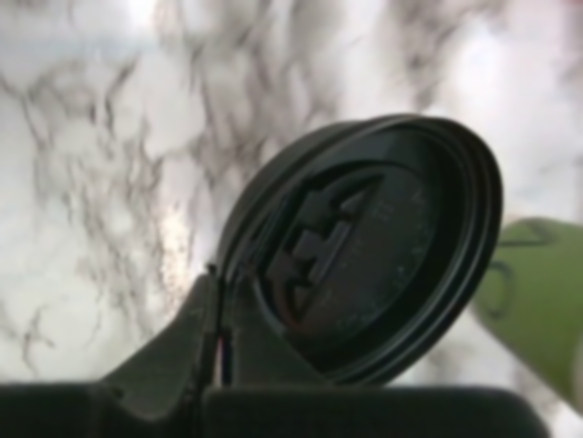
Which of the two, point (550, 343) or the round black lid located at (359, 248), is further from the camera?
Point (550, 343)
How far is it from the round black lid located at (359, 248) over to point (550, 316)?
0.104 m
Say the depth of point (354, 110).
0.259 m
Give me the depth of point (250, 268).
0.150 m
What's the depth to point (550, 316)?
0.229 m
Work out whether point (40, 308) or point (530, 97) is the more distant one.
Point (530, 97)
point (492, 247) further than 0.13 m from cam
Yes
